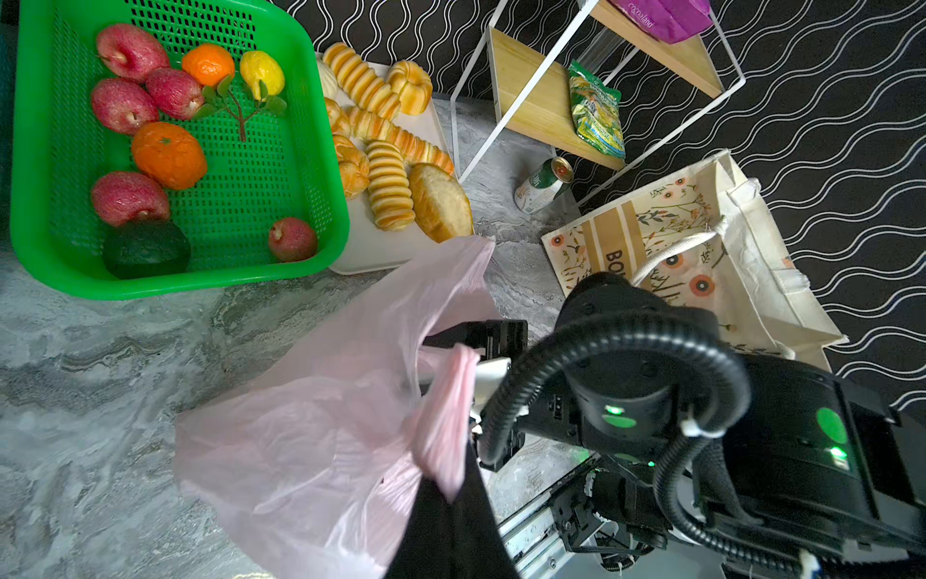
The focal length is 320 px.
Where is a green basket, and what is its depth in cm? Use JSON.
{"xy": [271, 177], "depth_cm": 46.0}
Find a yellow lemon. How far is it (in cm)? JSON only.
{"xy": [258, 67], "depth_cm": 45.2}
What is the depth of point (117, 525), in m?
0.30
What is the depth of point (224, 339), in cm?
37.9
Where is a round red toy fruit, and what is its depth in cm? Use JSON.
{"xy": [294, 240], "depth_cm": 39.6}
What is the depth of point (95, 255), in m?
0.32
